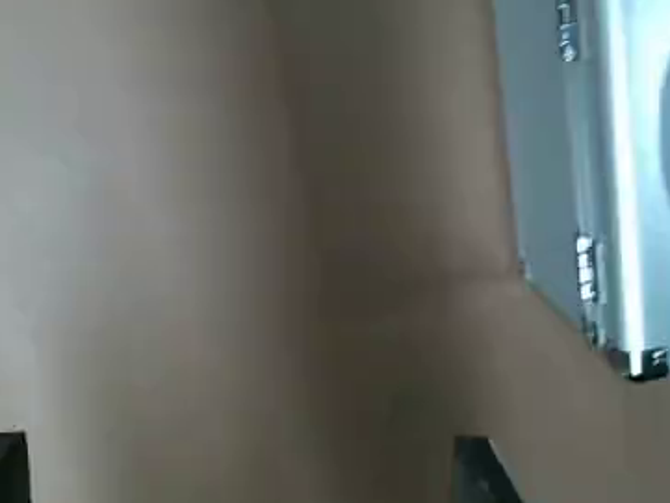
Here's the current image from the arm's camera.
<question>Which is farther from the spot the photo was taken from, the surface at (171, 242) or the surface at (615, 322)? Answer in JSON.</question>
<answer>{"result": "surface at (171, 242)"}</answer>
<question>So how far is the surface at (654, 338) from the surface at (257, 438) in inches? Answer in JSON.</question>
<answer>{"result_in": 11.8}</answer>
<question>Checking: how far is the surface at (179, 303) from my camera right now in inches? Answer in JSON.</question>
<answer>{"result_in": 20.3}</answer>
